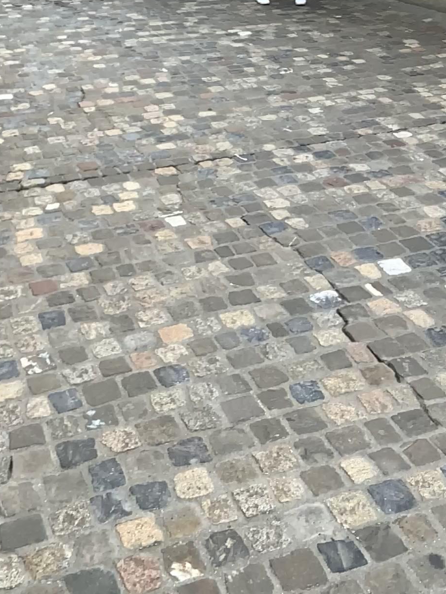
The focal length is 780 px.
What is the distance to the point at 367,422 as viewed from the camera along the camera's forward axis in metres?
2.13

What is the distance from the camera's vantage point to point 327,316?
2545mm

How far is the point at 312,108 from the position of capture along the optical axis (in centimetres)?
425

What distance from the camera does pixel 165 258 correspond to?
2.82 m

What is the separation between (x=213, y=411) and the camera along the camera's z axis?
7.07ft

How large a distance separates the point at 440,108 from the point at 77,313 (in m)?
2.66

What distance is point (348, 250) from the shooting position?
2.89m

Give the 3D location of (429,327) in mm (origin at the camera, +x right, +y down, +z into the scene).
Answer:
(654, 95, 2508)

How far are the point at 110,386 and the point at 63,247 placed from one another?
2.73 ft

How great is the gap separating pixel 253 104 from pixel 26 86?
1.40m

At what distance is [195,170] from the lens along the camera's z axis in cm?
348

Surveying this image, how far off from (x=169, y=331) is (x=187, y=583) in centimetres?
91

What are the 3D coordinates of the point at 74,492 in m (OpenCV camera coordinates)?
(-0.36, 0.46, 1.90)

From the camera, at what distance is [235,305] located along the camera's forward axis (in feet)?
8.47

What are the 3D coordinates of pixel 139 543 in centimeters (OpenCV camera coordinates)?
(-18, 54, 178)

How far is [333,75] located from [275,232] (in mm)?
2206

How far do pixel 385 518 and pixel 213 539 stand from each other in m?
0.40

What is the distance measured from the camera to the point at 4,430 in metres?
2.07
